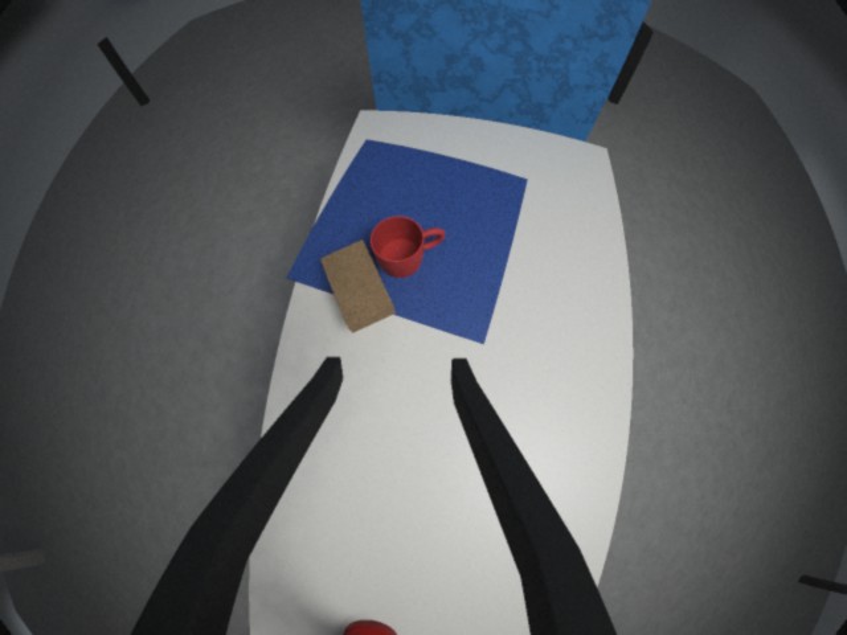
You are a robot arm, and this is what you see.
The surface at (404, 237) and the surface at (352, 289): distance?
12.3 cm
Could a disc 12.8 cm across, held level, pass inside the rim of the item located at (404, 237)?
nope
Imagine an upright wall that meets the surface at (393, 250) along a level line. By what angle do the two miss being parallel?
89°
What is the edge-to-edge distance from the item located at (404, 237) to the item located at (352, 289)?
0.6 cm
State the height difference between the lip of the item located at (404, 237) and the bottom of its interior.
5.7 cm
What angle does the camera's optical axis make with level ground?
73°
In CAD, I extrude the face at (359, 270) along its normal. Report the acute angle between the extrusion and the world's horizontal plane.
90°
